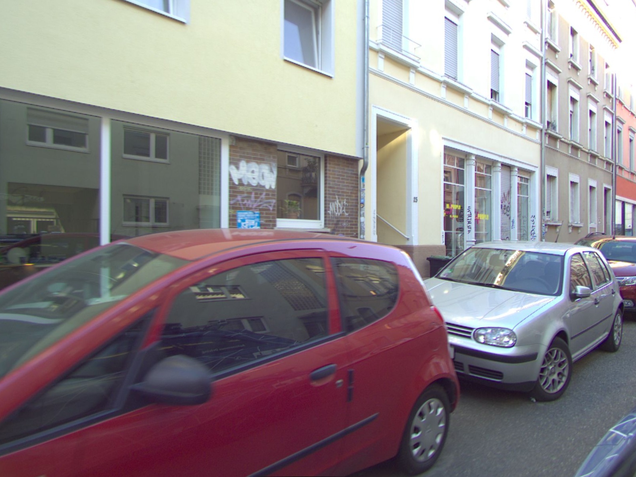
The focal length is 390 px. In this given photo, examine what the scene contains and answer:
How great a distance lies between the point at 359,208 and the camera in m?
7.93

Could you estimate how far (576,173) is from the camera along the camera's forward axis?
16638 mm

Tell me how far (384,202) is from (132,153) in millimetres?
5996

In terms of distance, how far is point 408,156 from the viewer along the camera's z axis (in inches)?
364

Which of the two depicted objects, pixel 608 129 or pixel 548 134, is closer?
pixel 548 134

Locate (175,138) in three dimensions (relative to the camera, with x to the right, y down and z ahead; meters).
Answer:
(-2.71, -1.84, 7.39)

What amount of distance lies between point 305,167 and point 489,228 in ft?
21.9

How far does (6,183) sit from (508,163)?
13.8 meters

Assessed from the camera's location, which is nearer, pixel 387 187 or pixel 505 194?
pixel 387 187

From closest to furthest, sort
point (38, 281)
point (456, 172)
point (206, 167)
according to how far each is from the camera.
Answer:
point (38, 281), point (206, 167), point (456, 172)

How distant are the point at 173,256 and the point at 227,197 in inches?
168

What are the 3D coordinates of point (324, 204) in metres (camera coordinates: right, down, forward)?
(0.12, -0.61, 7.39)

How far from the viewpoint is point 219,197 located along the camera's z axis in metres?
6.03

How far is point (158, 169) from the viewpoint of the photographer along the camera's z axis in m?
9.31

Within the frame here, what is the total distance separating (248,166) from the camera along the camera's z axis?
20.2 feet

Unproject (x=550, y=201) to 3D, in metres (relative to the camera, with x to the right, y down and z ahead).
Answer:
(8.83, -1.36, 15.28)

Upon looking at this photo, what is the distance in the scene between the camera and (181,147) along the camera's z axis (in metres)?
8.24

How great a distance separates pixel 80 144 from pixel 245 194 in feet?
13.9

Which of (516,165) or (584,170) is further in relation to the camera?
(584,170)

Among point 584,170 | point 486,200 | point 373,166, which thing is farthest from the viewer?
point 584,170

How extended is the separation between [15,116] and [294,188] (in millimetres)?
5358

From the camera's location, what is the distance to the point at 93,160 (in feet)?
31.2

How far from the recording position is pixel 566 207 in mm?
15901
